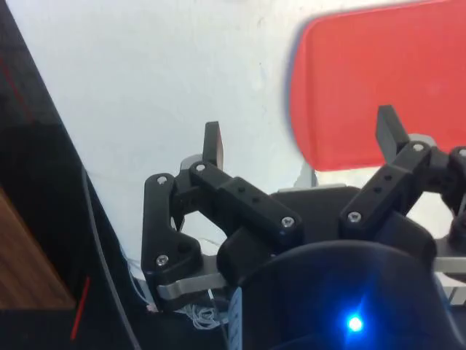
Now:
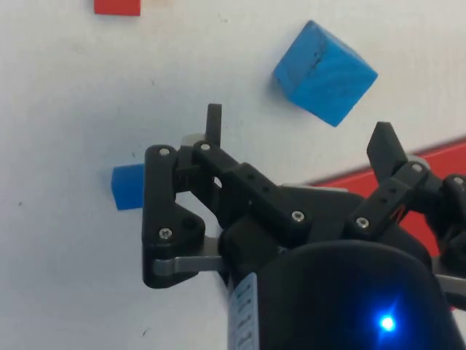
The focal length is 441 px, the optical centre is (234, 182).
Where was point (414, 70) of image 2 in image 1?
out of view
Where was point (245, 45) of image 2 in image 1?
out of view
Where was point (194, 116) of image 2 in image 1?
out of view
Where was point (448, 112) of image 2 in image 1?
out of view
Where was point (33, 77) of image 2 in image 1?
out of view
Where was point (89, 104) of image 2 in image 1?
out of view
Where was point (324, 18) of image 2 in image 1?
out of view
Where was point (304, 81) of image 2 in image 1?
out of view
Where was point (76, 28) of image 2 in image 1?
out of view
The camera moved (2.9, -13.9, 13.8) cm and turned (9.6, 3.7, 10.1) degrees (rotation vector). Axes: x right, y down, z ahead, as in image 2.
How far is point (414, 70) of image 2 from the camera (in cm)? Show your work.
Same point in image 1: out of view, so can't triangulate
Depth by eye ≈ 37.9 cm
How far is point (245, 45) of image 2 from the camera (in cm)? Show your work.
Same point in image 1: out of view, so can't triangulate
Depth by eye ≈ 34.6 cm
